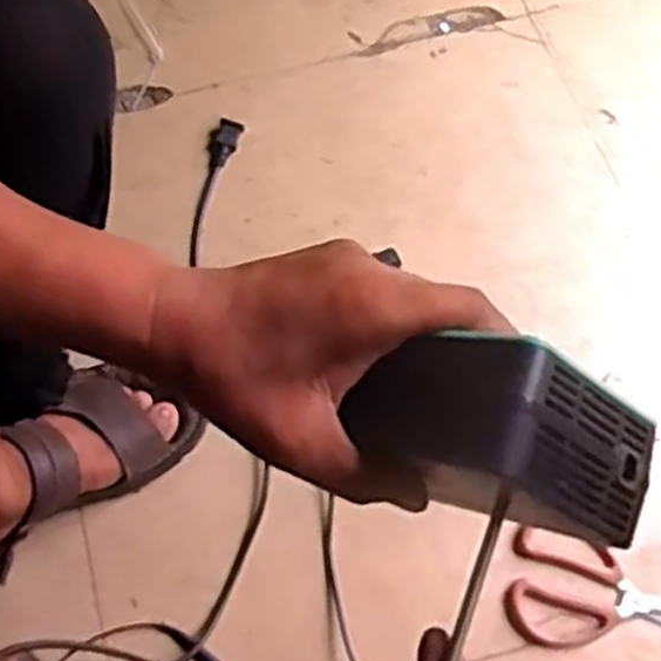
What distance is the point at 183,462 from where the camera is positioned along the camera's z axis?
84.2 centimetres

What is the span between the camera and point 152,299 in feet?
1.25

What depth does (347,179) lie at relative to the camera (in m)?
0.96

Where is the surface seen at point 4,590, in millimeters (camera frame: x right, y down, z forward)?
(-286, 224, 797)

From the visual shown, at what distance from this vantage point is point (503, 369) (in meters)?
0.35

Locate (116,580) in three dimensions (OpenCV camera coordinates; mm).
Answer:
(-190, 216, 817)

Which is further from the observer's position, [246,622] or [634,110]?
[634,110]

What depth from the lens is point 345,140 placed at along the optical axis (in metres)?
0.97

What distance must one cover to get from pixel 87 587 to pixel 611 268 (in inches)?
22.78

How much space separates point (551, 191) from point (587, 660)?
428 millimetres

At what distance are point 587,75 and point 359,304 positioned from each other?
30.34 inches

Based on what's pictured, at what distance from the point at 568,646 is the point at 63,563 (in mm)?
430

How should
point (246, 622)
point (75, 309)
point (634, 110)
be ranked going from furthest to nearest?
point (634, 110)
point (246, 622)
point (75, 309)

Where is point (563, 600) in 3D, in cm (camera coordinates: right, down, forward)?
(18.7, 22.1, 85.8)

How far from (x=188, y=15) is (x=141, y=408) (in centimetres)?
47.7

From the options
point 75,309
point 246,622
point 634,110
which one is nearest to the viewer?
point 75,309

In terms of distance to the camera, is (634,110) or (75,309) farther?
(634,110)

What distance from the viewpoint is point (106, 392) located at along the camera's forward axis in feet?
2.62

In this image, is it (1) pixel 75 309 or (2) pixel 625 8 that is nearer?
(1) pixel 75 309

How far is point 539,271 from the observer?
937 mm

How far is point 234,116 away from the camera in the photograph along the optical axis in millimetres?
966

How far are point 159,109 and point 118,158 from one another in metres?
0.07

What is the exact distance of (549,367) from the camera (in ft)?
1.16
